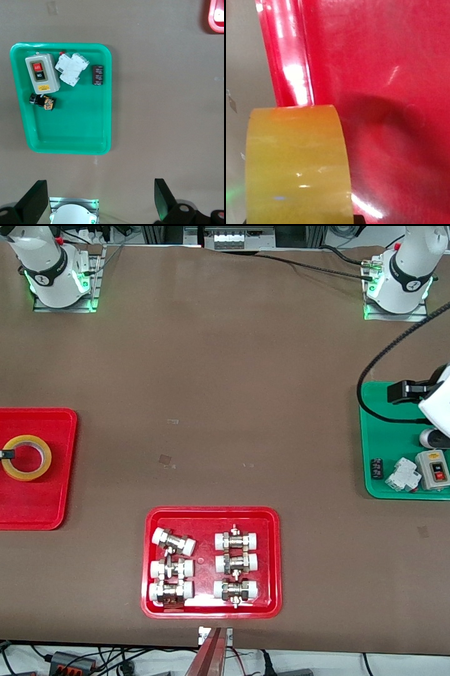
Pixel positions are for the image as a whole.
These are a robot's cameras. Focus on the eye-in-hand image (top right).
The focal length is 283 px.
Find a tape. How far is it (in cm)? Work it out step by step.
Pixel: (299, 198)
Opposite edges: (246, 203), (350, 193)
Size in the image = √((350 - 246)² + (203 - 193)²) = 104 px
True size ≈ 4.8 cm
Depth = focal length × true size / size in the image = 283 × 4.8 / 104 = 13.1 cm
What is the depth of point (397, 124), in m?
0.190
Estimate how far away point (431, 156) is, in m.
0.176
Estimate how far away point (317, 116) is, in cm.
14.9
